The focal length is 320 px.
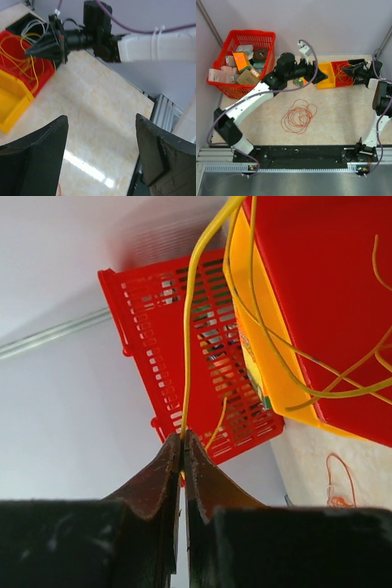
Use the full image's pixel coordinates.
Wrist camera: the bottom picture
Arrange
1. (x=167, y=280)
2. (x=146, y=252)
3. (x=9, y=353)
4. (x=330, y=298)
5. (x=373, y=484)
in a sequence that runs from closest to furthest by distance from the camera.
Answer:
(x=330, y=298)
(x=373, y=484)
(x=167, y=280)
(x=146, y=252)
(x=9, y=353)

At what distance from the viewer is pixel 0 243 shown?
0.450 metres

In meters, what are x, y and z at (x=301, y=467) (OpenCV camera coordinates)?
(0.214, 0.153, 0.647)

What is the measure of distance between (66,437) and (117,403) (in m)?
0.199

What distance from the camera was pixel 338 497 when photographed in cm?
45.8

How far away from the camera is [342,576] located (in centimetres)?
2.9

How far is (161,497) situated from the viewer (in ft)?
0.249

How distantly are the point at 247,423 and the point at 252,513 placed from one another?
0.617 metres

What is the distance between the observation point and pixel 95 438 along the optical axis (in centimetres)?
101.5

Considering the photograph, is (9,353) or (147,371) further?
(9,353)

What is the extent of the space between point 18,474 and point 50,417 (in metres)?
0.221

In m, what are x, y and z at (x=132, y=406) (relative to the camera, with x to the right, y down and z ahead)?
(-0.199, 0.045, 1.005)

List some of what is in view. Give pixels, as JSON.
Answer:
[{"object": "yellow cable", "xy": [187, 318]}]

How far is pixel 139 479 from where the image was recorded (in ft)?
0.294

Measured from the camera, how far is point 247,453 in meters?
1.013

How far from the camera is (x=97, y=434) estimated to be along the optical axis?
1.014 m

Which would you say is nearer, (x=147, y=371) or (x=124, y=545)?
(x=124, y=545)

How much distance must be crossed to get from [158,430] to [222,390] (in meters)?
0.144
